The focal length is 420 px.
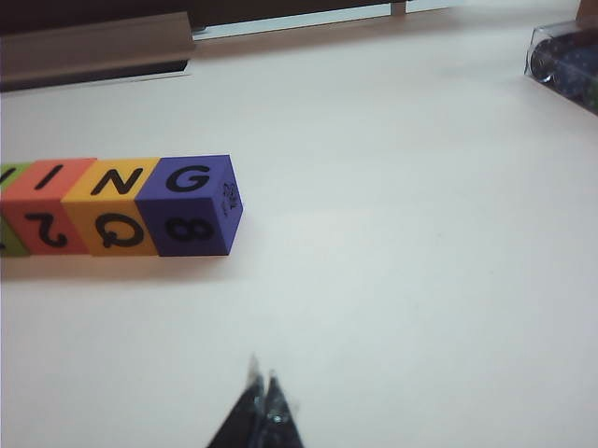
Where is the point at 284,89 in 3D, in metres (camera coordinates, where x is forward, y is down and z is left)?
(0.513, -0.161, 0.024)

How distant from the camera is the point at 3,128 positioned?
51.5cm

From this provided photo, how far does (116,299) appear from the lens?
277mm

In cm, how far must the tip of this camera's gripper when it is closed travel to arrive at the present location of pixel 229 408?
13.3

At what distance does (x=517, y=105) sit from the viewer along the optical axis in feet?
1.378

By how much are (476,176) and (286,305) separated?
189 mm

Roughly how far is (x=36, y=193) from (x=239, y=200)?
0.136 metres

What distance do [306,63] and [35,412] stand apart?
1.613 feet

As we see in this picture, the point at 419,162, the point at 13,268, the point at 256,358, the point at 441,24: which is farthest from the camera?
the point at 441,24

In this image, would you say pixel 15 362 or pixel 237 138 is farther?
pixel 237 138

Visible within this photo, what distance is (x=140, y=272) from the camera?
0.295 metres

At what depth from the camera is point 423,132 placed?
400mm

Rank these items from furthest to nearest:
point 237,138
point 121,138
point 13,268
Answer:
point 121,138
point 237,138
point 13,268

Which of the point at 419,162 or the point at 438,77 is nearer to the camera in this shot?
the point at 419,162

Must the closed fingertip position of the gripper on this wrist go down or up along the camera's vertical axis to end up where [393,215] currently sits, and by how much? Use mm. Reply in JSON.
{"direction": "up", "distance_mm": 43}

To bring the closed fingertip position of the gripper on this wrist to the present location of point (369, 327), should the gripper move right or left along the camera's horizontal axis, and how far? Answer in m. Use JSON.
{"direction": "right", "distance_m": 0.046}

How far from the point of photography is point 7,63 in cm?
66.6

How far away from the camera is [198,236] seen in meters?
0.287

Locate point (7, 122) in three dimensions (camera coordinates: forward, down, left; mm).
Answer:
(526, -124, 368)

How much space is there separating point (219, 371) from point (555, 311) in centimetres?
18.8

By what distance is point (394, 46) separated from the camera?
23.00 inches

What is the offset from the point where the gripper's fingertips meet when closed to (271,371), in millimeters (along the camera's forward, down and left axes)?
(131, 42, 9)

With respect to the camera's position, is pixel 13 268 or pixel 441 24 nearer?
pixel 13 268

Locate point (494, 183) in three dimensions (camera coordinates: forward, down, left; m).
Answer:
(0.330, -0.030, -0.147)

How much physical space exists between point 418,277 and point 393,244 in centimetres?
3.3

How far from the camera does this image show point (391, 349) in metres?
0.229

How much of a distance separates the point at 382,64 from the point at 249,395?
44.9 cm
